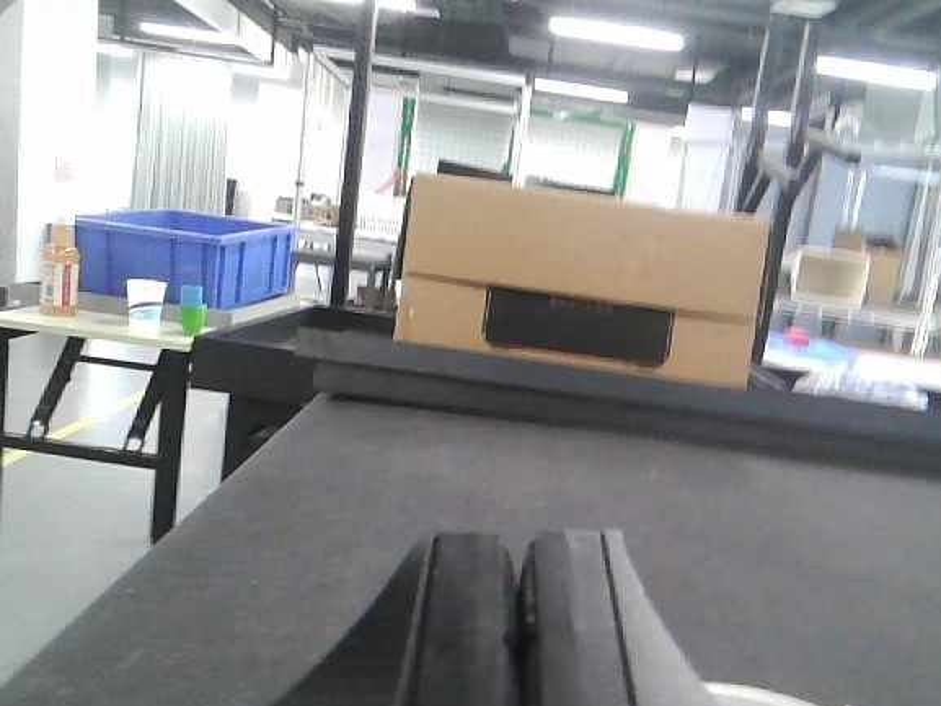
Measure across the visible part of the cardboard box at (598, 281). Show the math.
Real size ≈ 44.2 cm
Edges: (404, 256), (757, 303)
Size in the image = sqrt((757 - 404)^2 + (303 - 256)^2) = 356 px
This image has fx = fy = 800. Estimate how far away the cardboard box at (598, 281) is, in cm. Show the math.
Depth = focal length * real size / size in the image = 800 * 44.2 / 356 = 99.3 cm
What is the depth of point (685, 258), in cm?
98.6
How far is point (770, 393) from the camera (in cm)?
98.0
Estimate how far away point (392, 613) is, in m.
0.09
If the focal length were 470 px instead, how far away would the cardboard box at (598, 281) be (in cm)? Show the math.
Depth = focal length * real size / size in the image = 470 * 44.2 / 356 = 58.4 cm
